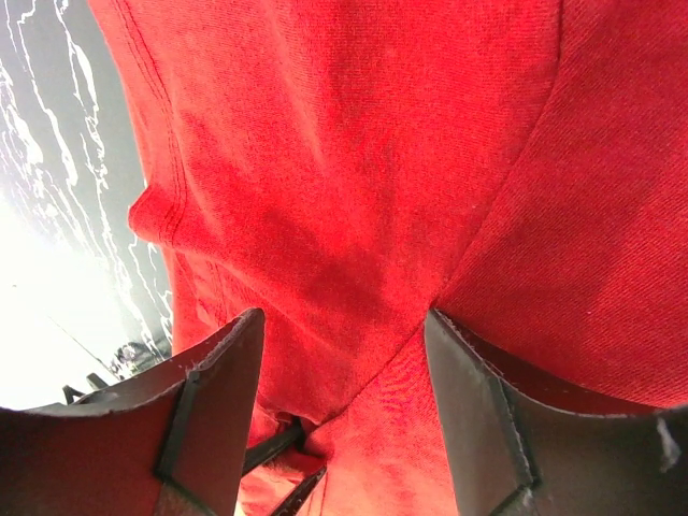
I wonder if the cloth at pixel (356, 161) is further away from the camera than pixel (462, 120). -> yes
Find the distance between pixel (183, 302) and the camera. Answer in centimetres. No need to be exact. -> 24 centimetres or so.
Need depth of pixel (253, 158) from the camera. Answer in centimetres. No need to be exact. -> I'd estimate 15 centimetres.
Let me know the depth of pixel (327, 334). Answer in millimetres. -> Around 166 millimetres.
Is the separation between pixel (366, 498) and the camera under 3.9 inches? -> no
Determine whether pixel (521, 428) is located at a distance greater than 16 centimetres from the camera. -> no
